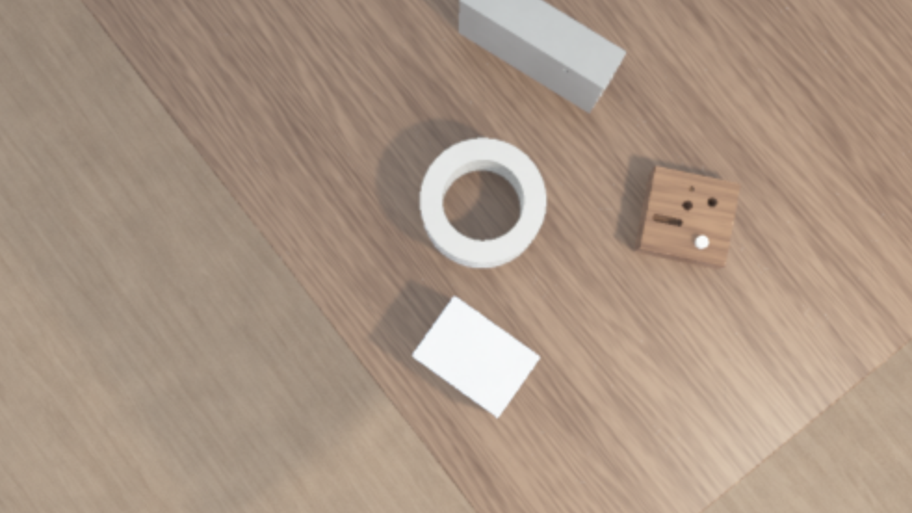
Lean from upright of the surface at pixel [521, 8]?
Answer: 90 deg
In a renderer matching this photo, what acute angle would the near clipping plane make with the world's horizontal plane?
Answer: 6 deg
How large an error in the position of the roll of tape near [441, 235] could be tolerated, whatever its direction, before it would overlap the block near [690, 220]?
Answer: 0.094 metres
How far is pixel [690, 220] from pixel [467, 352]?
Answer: 0.242 metres
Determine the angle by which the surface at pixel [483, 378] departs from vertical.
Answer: 90 deg
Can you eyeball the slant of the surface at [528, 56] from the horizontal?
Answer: 90 deg
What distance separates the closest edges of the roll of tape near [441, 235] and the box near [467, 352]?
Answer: 0.035 metres
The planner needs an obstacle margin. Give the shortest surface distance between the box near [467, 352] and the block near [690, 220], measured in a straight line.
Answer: 0.139 metres
